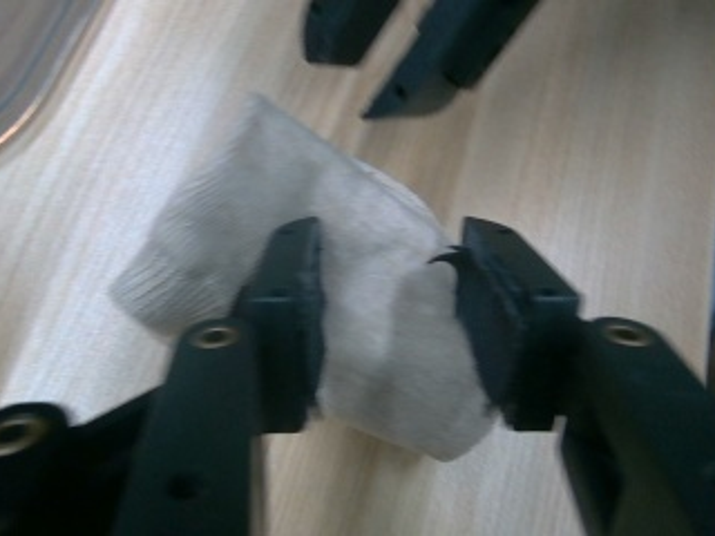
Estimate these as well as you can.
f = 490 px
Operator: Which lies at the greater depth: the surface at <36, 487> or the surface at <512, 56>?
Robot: The surface at <512, 56>
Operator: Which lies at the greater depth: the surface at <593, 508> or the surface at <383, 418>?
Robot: The surface at <383, 418>
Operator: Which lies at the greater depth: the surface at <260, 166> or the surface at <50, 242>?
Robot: The surface at <50, 242>
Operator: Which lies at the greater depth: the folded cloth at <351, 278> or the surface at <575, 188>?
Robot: The surface at <575, 188>
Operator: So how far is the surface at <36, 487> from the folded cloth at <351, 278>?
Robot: 62mm
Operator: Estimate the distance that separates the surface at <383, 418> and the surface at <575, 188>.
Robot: 94mm
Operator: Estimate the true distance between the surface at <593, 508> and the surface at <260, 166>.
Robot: 85mm
